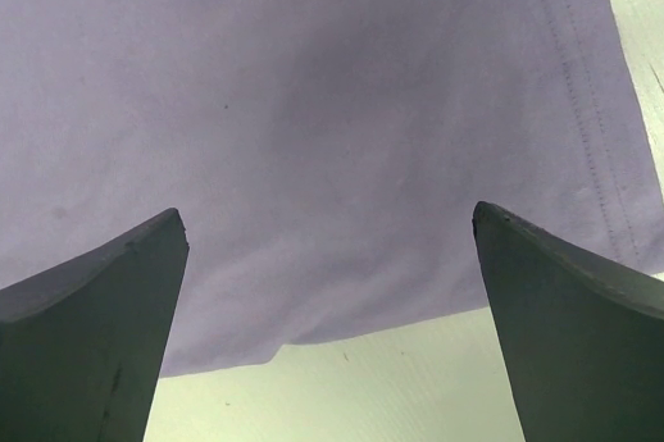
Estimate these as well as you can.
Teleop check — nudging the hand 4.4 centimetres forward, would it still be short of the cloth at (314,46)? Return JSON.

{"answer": true}

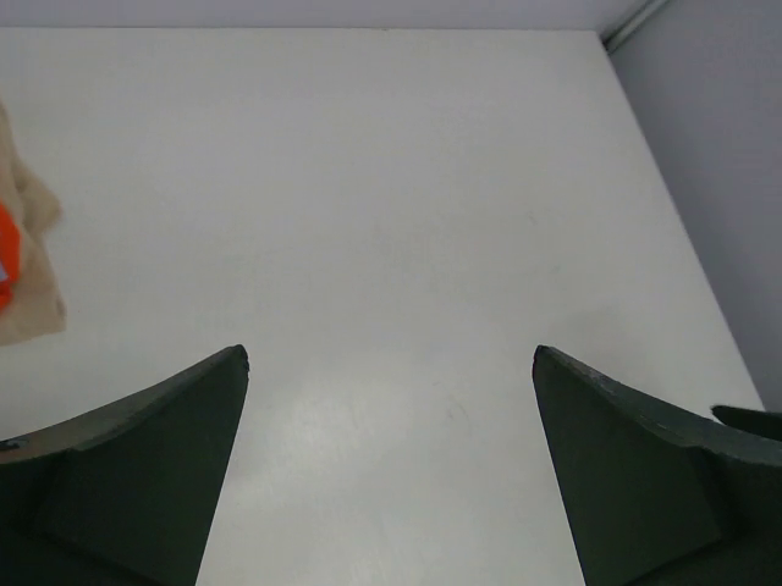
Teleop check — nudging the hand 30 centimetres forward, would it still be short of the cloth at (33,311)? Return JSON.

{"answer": false}

